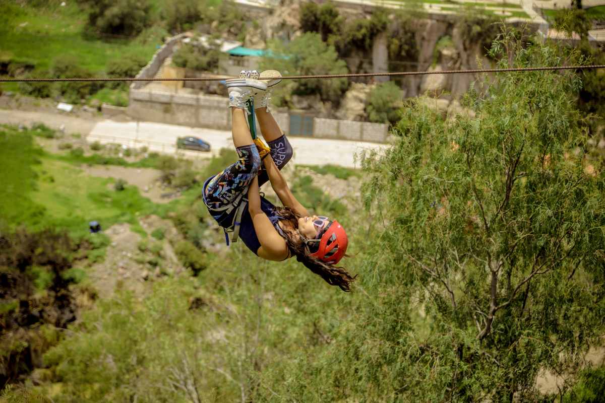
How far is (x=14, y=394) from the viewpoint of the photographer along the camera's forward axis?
13820mm

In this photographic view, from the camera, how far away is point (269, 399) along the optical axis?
1137cm

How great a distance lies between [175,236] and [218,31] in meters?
22.3

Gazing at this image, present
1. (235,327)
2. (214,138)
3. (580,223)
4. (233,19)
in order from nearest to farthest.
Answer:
(580,223) → (235,327) → (214,138) → (233,19)

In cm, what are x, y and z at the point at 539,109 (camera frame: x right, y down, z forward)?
(347, -135, 940)

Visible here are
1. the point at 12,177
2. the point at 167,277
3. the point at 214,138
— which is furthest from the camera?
the point at 214,138

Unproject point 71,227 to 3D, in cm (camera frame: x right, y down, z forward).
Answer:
(-1035, 119, 2878)

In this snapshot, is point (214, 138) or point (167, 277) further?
point (214, 138)

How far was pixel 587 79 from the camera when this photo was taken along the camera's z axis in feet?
52.0

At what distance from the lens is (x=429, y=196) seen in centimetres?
956

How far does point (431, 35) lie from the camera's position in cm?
4241

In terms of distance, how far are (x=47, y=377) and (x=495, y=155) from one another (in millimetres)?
17389

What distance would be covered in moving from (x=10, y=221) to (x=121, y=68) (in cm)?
1823

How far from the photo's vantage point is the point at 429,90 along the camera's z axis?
1052 cm

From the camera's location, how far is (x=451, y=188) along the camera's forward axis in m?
9.54

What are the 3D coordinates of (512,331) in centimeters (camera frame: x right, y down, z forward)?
(321, 198, 979)

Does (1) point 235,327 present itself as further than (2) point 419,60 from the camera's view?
No

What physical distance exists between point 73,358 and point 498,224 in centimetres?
1437

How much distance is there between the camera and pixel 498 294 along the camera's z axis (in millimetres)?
10352

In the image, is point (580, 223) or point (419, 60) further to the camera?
point (419, 60)

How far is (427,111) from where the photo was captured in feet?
33.6

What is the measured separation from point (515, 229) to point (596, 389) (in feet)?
9.64

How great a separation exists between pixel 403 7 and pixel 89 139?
2182 cm
